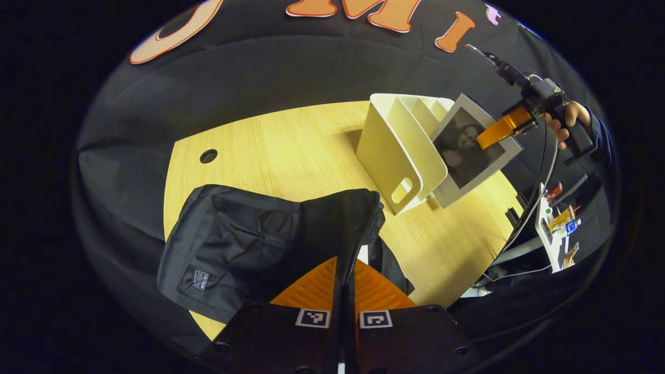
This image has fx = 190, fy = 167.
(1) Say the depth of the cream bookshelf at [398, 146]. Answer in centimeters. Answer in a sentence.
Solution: Measured from the camera, the cream bookshelf at [398, 146] is 32.7 centimeters away.
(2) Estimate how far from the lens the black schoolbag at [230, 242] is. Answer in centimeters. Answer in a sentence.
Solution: The black schoolbag at [230, 242] appears at a camera distance of 30.1 centimeters.
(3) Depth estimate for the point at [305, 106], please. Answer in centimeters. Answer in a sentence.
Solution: The distance between the lens and the point at [305, 106] is 61.4 centimeters.
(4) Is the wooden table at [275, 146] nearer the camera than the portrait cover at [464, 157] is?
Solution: no
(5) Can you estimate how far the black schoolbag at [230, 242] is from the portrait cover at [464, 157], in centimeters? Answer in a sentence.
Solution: As the crow flies, the portrait cover at [464, 157] to the black schoolbag at [230, 242] is 51.4 centimeters.
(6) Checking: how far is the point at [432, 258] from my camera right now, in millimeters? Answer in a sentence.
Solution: The point at [432, 258] lies at roughly 364 millimeters from the camera.
